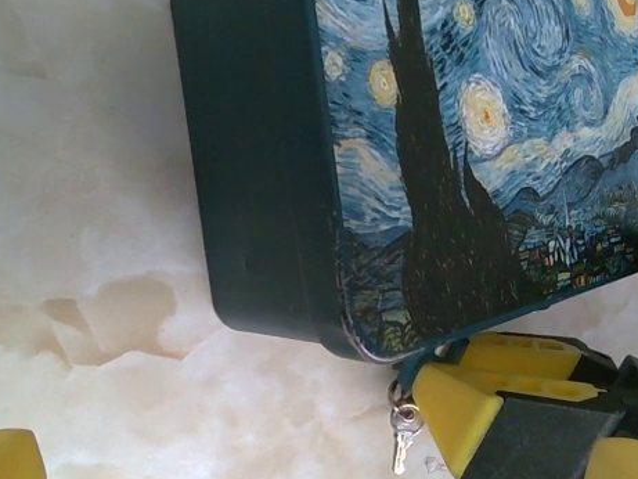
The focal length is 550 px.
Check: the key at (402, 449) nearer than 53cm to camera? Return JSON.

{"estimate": true}

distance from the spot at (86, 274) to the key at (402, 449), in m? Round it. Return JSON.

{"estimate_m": 0.15}

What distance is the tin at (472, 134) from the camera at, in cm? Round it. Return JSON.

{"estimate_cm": 16}

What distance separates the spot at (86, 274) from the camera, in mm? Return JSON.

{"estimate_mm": 161}

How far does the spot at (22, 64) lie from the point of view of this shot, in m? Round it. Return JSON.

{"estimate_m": 0.15}

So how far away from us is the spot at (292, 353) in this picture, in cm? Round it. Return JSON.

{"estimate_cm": 20}

